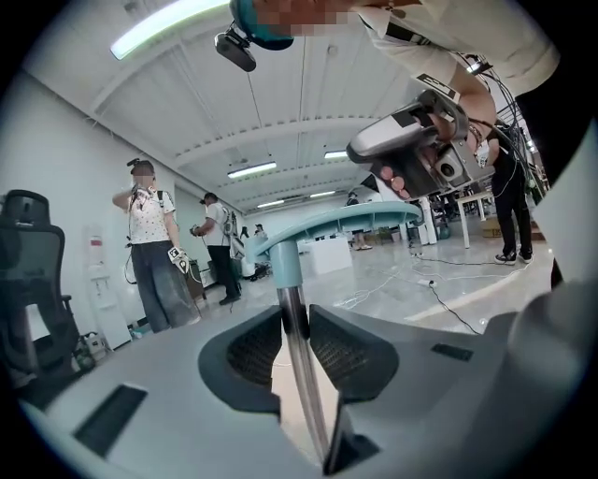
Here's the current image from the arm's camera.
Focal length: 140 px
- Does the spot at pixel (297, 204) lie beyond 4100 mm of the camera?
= Yes
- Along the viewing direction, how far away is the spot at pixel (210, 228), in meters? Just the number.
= 1.964
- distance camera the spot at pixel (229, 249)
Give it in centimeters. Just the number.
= 212.0
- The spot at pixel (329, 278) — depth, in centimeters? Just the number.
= 230.7
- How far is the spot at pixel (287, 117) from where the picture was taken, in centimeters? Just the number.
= 225.5
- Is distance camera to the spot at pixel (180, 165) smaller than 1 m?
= No
